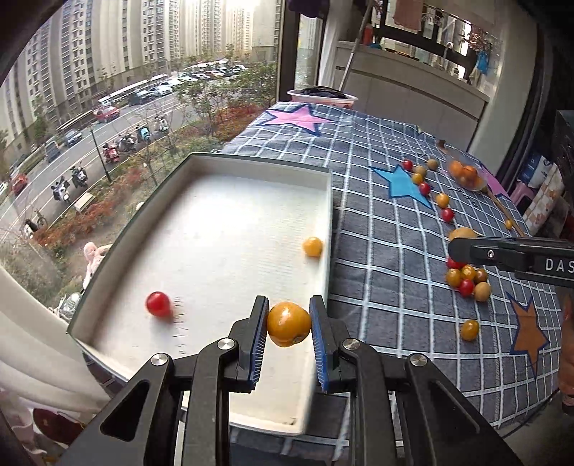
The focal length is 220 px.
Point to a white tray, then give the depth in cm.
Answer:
(215,222), 24.3 cm

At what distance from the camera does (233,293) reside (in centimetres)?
18.9

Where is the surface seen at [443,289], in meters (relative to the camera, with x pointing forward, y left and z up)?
(0.208, -0.179, -0.051)

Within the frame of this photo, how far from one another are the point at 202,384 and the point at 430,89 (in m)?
1.798

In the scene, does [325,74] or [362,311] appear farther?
[325,74]

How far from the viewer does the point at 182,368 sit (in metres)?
0.067

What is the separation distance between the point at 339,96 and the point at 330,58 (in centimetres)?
60.4

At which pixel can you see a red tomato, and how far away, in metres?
[158,303], 0.155 metres

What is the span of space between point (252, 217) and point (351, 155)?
250 millimetres

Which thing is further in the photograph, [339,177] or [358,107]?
[358,107]

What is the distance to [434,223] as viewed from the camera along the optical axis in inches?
11.06

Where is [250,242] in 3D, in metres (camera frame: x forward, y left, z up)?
(0.228, 0.040, 0.003)

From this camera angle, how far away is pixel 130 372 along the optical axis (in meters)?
0.126

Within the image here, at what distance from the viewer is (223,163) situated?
29.5cm

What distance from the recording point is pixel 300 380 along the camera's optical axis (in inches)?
5.76

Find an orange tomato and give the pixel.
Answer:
(288,323)

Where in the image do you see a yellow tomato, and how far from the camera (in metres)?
(312, 246), 0.214 metres

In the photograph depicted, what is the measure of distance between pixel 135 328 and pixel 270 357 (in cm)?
12.4

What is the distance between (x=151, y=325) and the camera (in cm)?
15.9

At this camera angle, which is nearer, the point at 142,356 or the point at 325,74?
the point at 142,356

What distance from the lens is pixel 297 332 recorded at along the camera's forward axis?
10.4cm

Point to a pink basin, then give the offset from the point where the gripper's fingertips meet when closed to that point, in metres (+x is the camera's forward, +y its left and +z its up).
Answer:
(323, 100), offset (0.771, -0.166, 0.739)
